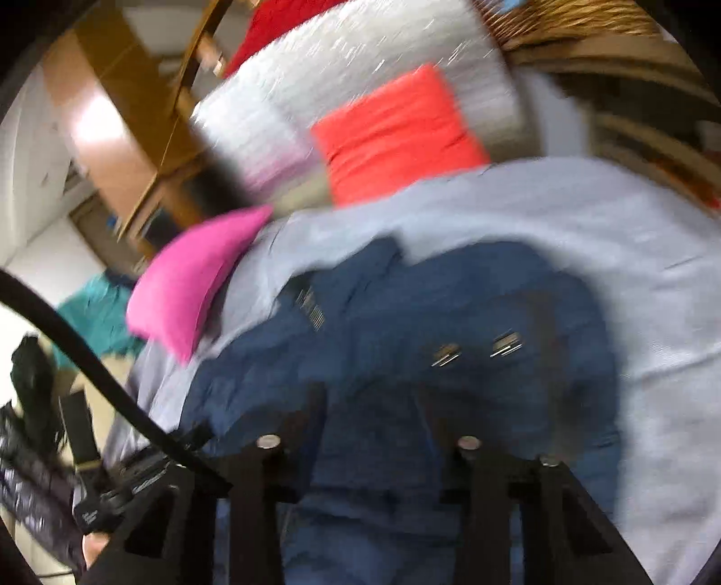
Checking: how far is the spot at pixel (335, 375) from the jacket at (450, 315), in centimetres?
=> 10
What is the true 3D distance from the spot at pixel (316, 366) to the spot at pixel (471, 162), in centimetres?
=> 57
Checking: how far is the spot at pixel (335, 375) from my camera right now, in centimetres?
=> 20
Depth estimate for the jacket at (450, 315), please. I need it in centimetres.
=> 20
The spot at pixel (582, 338) nearer to the lens than the spot at pixel (471, 162)? (yes/no)
=> yes
